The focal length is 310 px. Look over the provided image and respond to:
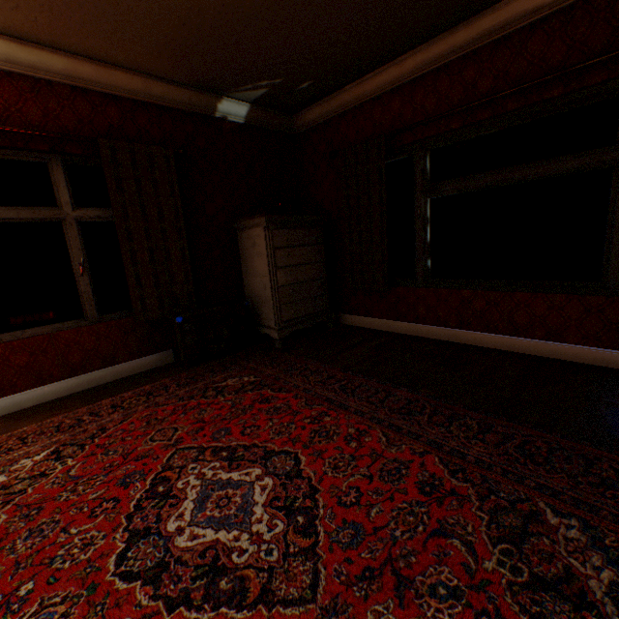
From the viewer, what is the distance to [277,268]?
12.9 feet

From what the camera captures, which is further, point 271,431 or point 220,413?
point 220,413

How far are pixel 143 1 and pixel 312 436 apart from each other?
3.46m

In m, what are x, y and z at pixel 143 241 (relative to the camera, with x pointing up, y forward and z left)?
(0.76, 3.43, 1.84)

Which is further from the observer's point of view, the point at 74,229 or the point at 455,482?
the point at 74,229

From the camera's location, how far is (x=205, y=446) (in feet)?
6.84

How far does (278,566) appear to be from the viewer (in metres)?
1.25

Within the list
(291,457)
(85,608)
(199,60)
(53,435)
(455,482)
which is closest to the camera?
(85,608)

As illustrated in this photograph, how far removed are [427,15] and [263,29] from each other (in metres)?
1.48

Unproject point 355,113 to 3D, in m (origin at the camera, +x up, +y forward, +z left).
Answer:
(2.55, 4.04, -0.60)

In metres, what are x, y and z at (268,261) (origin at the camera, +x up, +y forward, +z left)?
(0.61, 3.91, 0.52)

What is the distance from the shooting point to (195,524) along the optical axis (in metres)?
1.49

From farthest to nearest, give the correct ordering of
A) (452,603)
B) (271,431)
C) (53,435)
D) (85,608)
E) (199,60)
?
(199,60)
(53,435)
(271,431)
(85,608)
(452,603)

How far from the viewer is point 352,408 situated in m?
2.38

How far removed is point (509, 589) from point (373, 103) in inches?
176

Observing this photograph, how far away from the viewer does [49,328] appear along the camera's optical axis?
3123 millimetres

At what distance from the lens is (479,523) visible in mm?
1369

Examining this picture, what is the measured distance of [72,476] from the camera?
6.27ft

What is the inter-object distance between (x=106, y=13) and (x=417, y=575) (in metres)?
4.10

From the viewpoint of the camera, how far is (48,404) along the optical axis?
2.98 meters

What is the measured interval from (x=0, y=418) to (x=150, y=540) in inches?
97.6

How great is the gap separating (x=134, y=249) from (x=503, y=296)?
3.98 meters

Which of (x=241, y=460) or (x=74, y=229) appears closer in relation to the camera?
(x=241, y=460)
